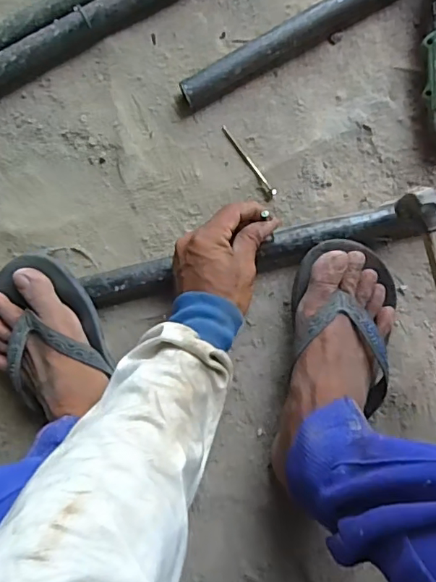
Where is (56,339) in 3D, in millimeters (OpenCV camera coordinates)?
(-153, 45, 488)

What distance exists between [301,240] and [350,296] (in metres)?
0.075

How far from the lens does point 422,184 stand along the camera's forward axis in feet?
1.883

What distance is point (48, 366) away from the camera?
1.629 feet

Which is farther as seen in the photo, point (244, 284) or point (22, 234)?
point (22, 234)

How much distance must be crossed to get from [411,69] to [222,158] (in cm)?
23.0

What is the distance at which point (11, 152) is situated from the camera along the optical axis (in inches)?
22.34

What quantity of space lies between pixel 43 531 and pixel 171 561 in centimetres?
9.7

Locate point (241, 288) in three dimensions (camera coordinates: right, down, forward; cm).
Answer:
(2.1, -0.3, 46.5)

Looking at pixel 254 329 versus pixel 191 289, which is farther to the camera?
pixel 254 329

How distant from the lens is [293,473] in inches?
18.80

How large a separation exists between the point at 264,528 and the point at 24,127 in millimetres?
511

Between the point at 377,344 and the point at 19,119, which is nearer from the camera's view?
the point at 377,344

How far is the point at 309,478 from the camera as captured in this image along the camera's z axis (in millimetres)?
453

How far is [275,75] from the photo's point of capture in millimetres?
568

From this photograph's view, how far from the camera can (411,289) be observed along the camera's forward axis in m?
0.572

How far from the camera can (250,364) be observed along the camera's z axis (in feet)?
1.883

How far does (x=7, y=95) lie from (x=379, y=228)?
1.444 ft

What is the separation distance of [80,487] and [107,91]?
1.389 ft

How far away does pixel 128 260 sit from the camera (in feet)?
1.859

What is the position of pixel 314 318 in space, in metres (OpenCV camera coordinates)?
(0.090, 0.024, 0.499)
